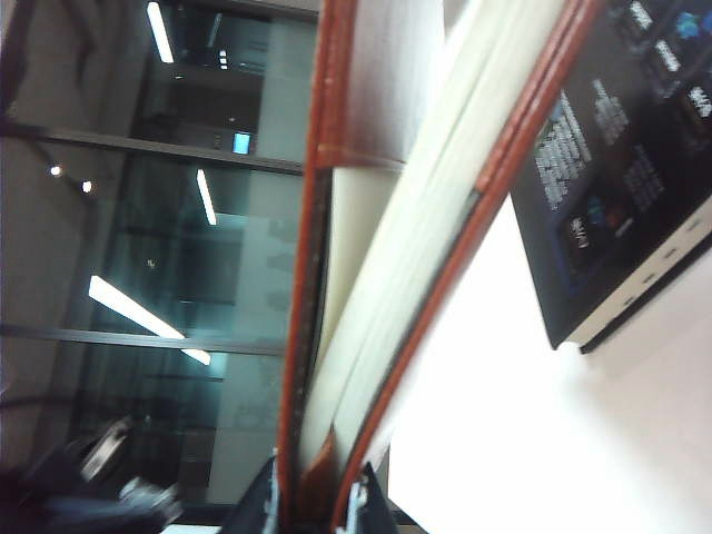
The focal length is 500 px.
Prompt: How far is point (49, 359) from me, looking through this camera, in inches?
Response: ~118.9 inches

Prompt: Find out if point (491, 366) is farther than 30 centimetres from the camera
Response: yes

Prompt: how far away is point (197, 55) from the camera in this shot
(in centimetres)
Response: ~342.1 centimetres

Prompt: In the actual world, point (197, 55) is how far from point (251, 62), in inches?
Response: ~14.8 inches

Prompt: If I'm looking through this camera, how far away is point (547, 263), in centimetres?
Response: ~31.1 centimetres

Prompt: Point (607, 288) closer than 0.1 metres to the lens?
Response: no

